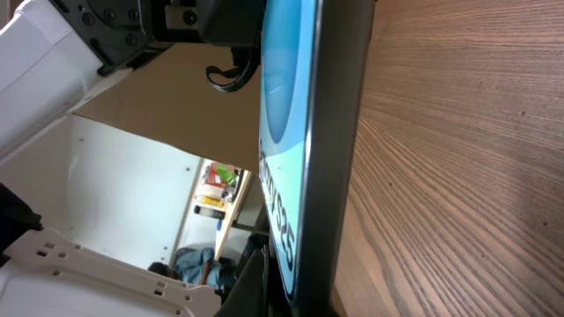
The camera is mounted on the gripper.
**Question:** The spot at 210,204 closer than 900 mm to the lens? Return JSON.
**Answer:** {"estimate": false}

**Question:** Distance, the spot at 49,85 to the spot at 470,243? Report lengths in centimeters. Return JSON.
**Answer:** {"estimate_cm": 32.8}

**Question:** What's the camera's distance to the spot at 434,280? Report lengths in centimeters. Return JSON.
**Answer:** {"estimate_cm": 25.0}

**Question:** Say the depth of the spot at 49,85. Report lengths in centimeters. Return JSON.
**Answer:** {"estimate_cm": 18.3}

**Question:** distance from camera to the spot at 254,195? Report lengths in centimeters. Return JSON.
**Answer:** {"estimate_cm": 217.8}

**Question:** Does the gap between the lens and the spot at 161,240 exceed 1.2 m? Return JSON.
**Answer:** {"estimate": true}

